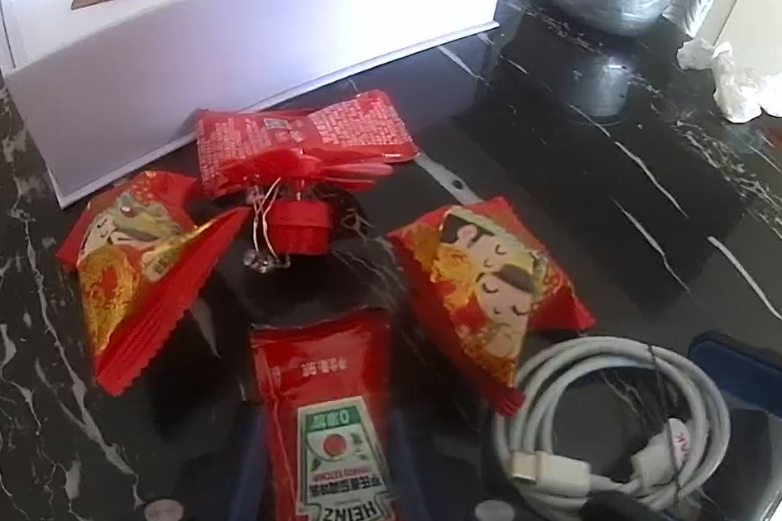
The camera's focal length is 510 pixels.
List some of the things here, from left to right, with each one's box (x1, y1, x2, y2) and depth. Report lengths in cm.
- red ketchup packet: [56, 170, 250, 394], 11.0 cm
- red ketchup packet: [195, 90, 418, 197], 17.8 cm
- red ketchup packet: [389, 197, 595, 415], 12.0 cm

